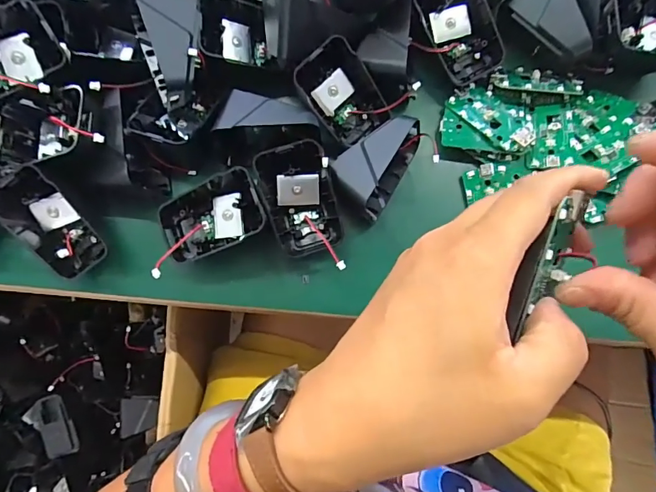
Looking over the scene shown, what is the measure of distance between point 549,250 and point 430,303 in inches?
2.16

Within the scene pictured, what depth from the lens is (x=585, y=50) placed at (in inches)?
11.03

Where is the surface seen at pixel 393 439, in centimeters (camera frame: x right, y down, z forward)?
(2.1, 6.2, 13.9)

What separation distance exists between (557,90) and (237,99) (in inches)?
8.55

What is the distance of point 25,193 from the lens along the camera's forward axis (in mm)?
276

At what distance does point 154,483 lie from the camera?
20.1cm

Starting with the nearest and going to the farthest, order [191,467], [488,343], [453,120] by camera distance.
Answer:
[488,343], [191,467], [453,120]

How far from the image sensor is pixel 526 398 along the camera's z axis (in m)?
0.134

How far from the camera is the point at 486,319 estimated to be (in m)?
0.137

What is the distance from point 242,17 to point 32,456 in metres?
0.488

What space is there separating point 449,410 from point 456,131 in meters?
0.216

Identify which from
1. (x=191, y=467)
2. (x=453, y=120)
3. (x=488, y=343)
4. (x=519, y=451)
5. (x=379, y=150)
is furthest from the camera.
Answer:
(x=519, y=451)

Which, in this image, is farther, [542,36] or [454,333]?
[542,36]

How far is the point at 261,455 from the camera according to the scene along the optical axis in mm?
162

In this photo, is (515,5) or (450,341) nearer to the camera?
(450,341)

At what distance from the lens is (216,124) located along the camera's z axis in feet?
0.896

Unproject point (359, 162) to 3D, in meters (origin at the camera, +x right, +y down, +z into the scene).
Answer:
(0.021, -0.053, 0.274)

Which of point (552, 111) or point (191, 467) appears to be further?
point (552, 111)

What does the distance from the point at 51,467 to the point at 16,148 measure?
0.367 metres

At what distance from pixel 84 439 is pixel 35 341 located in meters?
0.142

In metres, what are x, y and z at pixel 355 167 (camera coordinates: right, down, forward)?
(0.018, -0.049, 0.273)

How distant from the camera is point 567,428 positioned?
0.431 metres

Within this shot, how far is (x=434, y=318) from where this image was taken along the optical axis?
140mm
